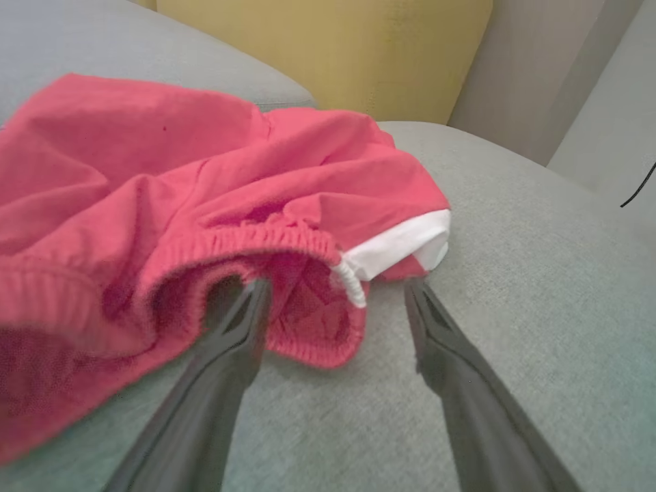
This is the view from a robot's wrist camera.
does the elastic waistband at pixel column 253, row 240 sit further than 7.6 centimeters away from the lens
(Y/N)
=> Y
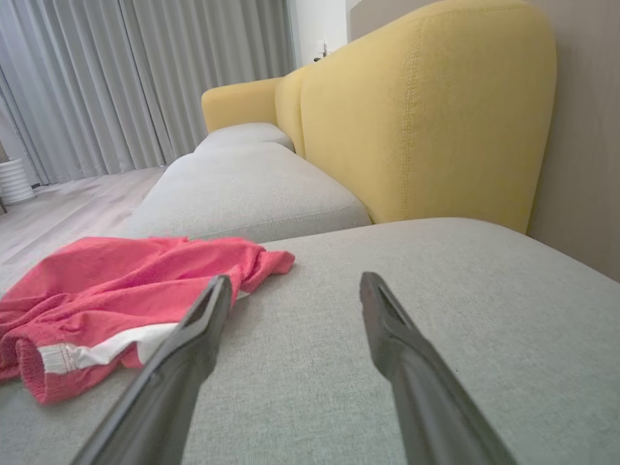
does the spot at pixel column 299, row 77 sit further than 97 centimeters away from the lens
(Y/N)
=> Y
